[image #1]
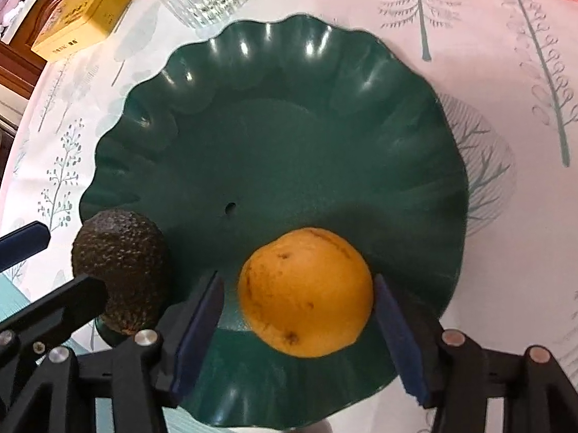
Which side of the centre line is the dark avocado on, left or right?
left

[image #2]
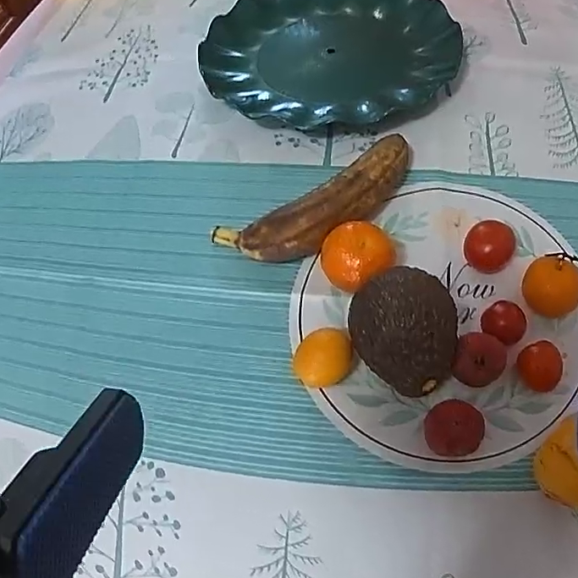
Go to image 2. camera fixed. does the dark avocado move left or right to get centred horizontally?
left

